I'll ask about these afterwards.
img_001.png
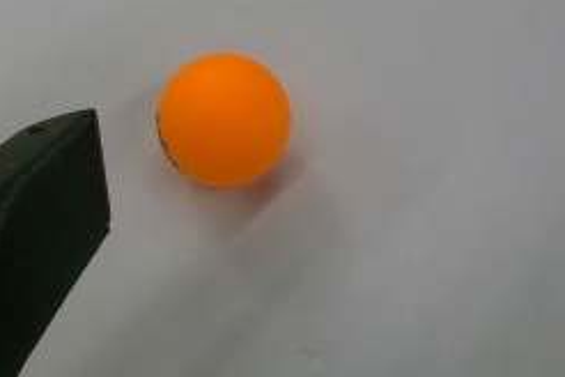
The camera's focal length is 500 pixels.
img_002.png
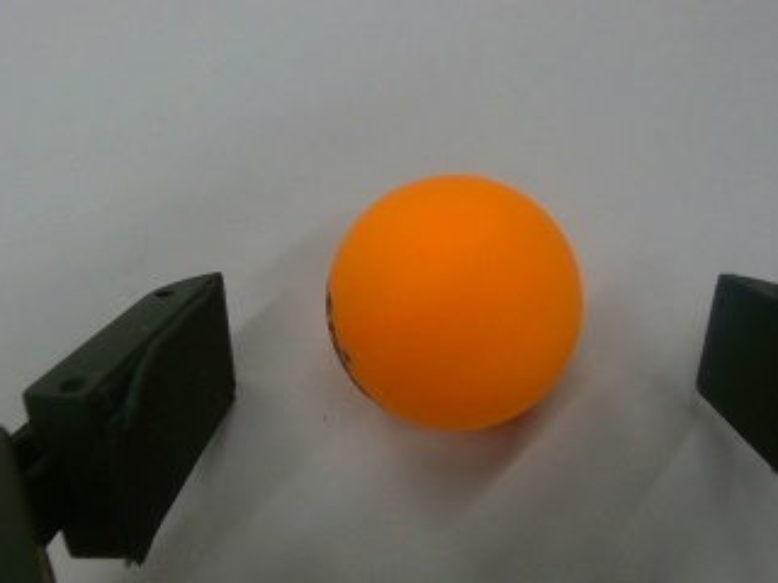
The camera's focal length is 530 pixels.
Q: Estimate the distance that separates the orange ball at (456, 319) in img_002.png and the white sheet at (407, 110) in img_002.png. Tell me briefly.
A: Roughly 0.078 metres.
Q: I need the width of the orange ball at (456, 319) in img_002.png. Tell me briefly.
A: roughly 0.038 metres
